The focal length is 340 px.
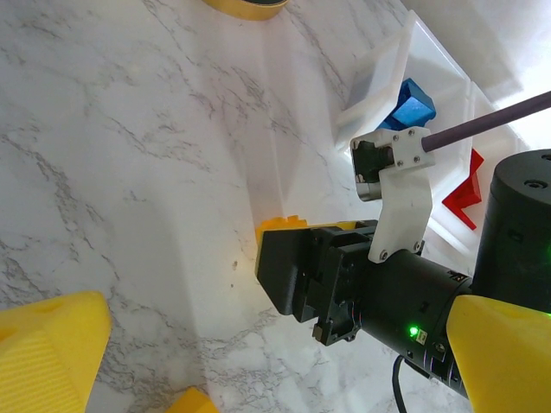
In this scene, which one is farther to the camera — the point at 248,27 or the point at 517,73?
the point at 517,73

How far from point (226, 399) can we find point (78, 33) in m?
0.284

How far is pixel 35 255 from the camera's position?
0.198 metres

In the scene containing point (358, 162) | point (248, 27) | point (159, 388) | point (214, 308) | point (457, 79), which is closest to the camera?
point (358, 162)

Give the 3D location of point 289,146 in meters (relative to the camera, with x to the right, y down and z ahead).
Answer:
(0.013, -0.058, 0.328)

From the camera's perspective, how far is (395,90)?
0.312 metres

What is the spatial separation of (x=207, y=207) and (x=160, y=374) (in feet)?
0.398

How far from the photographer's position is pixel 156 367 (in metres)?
0.223

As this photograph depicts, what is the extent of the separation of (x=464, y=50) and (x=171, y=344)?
2.075ft

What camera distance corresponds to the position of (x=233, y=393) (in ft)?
0.815

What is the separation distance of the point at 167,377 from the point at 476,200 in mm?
403

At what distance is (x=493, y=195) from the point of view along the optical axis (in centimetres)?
12.3

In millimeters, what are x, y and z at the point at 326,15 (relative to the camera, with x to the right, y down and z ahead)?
(62, -231, 405)

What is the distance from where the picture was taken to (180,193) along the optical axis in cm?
25.7

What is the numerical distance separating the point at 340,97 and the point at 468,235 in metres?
0.224

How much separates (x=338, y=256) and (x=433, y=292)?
50 mm

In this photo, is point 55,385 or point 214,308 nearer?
point 55,385

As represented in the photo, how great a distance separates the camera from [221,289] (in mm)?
260

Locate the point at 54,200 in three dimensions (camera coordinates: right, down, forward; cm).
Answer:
(-13.8, -0.4, 20.9)

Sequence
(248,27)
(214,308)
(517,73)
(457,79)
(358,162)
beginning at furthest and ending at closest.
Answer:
(517,73), (457,79), (248,27), (214,308), (358,162)

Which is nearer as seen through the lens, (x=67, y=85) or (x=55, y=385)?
(x=55, y=385)

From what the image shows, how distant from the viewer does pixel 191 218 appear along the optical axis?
10.17 inches

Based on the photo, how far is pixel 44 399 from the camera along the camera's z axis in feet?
0.226
